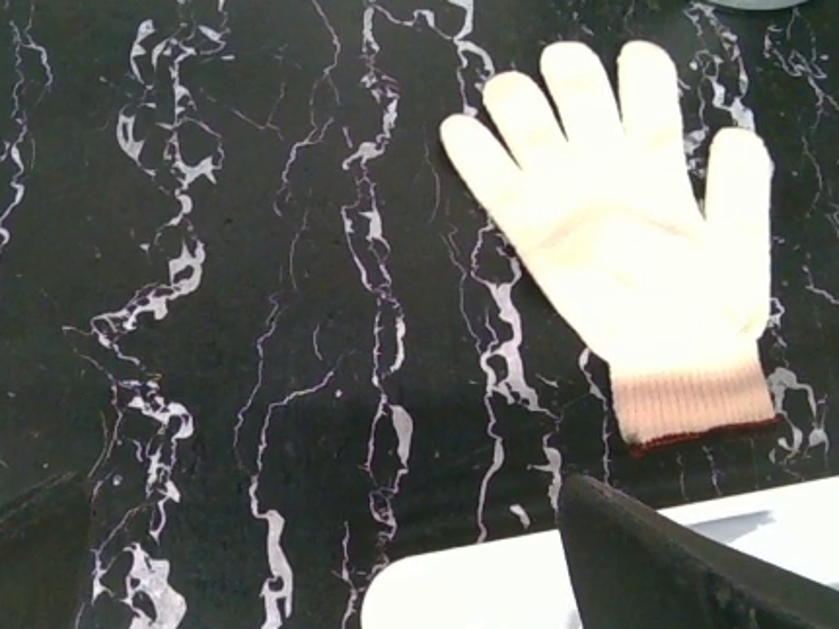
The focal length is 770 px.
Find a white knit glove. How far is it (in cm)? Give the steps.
Pixel: (660, 279)
Edge pixels: (545, 52), (772, 418)
Span in pixels = sqrt((772 - 545)^2 + (418 - 52)^2) = 431 px
Real span ≈ 21.1 cm
Distance from the camera = focal length * real span / span in pixels = 770 * 21.1 / 431 = 37.7 cm
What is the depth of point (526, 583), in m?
0.322
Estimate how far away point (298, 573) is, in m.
0.331
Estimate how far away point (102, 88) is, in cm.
37.8
